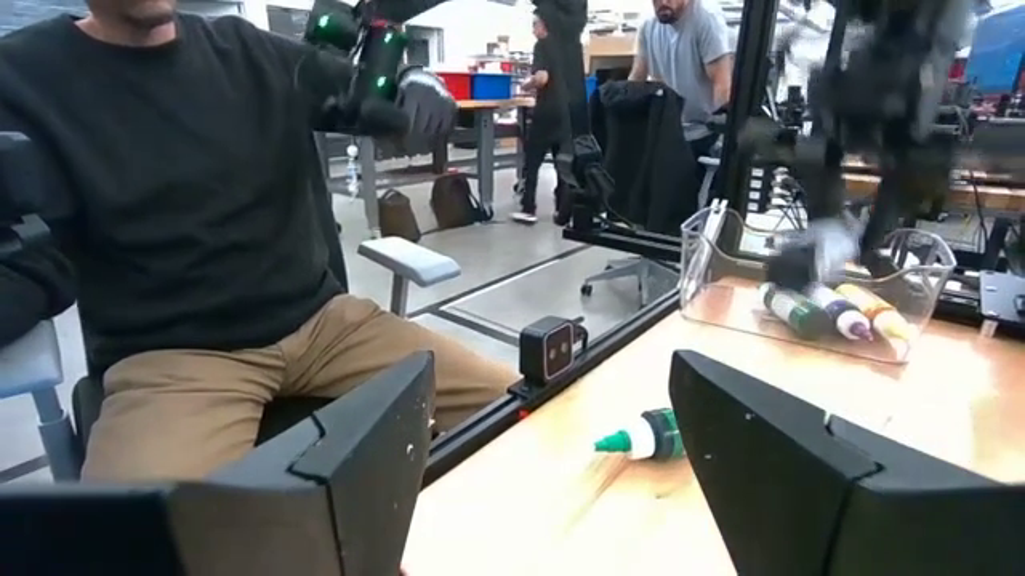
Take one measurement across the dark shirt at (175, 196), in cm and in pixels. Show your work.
True size ≈ 38.1 cm
Edges: (175, 40), (175, 348)
Size in the image = 348 - 40 = 308 px
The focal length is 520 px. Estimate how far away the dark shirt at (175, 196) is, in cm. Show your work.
Depth = focal length · true size / size in the image = 520 · 38.1 / 308 = 64.3 cm
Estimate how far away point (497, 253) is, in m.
3.493
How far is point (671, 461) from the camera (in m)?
0.369
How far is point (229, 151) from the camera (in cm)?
65.9
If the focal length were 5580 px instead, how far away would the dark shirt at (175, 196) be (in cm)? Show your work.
Depth = focal length · true size / size in the image = 5580 · 38.1 / 308 = 690.3 cm
